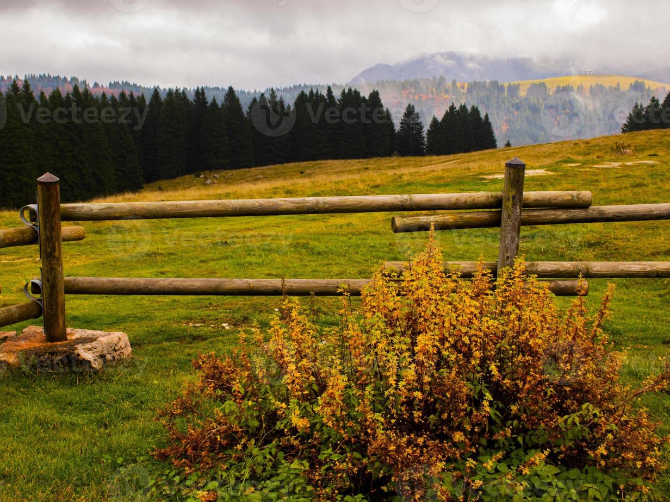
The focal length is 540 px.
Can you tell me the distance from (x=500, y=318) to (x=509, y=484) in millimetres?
1277

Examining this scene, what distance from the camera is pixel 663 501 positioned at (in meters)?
3.55

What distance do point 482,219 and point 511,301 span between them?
2005 mm

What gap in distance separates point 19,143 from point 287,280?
63.8 metres

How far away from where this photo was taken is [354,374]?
4.09m

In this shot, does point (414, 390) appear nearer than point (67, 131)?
Yes

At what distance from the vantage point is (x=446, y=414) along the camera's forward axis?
358 centimetres

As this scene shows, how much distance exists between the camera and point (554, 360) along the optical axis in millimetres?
3978

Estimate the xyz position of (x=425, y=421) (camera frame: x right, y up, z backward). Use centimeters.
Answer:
(62, -117, -368)

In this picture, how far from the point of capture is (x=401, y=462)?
3269 millimetres

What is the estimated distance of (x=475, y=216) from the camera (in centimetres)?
604

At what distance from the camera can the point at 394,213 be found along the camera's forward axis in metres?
19.7

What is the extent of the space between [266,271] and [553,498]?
28.1ft

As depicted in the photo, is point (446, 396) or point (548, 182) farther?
point (548, 182)

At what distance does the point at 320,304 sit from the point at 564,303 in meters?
4.16

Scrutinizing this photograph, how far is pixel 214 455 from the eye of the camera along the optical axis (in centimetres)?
395

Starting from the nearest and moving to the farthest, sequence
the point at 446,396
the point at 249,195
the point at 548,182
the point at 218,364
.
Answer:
1. the point at 446,396
2. the point at 218,364
3. the point at 548,182
4. the point at 249,195

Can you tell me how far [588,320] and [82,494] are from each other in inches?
155

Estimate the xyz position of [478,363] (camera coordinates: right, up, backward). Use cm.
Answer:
(104, -82, -394)

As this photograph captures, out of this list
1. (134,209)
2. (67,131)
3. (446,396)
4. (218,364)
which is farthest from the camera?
(67,131)

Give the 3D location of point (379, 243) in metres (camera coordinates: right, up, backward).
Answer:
(1.12, 0.20, -13.73)

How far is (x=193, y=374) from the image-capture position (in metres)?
5.93
